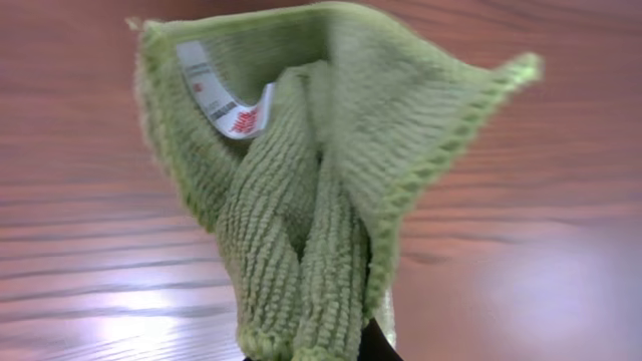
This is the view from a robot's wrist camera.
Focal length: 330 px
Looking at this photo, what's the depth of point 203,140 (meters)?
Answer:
approximately 0.143 m
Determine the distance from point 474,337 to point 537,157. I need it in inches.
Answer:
approximately 6.9 in
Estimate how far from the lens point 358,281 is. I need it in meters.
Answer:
approximately 0.075 m
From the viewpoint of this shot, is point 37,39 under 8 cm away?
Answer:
no
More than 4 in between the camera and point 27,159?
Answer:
yes
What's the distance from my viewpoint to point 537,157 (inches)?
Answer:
approximately 11.7 in
